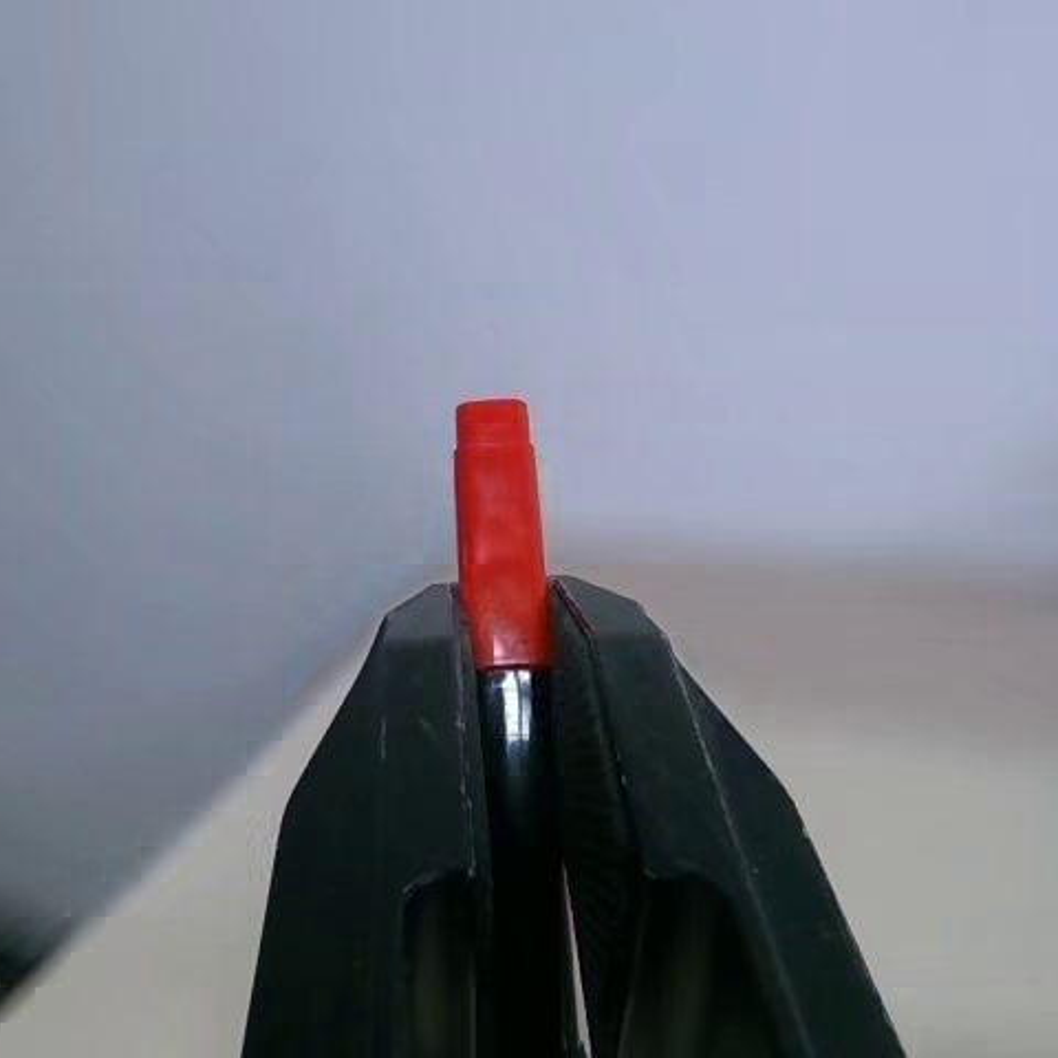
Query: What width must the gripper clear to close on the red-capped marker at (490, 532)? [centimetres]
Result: 1.0
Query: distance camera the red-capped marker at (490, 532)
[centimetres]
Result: 10.1
